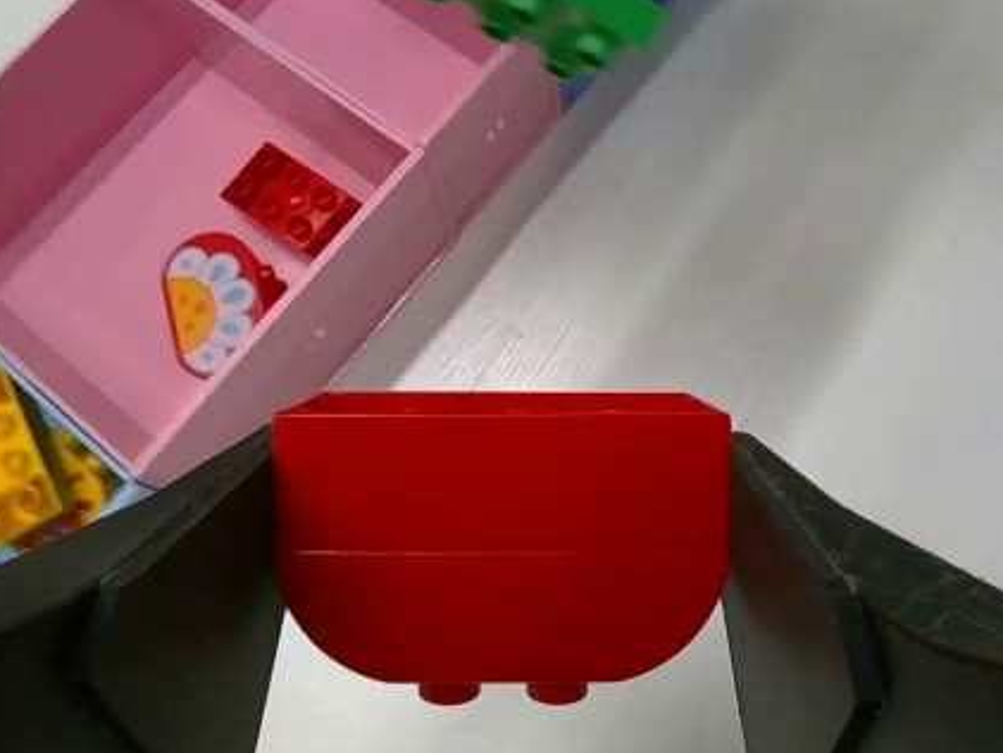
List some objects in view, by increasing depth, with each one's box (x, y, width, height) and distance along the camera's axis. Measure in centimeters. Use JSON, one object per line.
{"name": "small red lego brick", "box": [274, 393, 457, 312], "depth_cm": 13.0}
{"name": "yellow lego brick", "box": [52, 429, 65, 98], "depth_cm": 34.8}
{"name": "small red lego brick", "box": [162, 231, 124, 148], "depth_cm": 36.7}
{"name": "small red lego brick", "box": [222, 143, 140, 114], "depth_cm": 39.0}

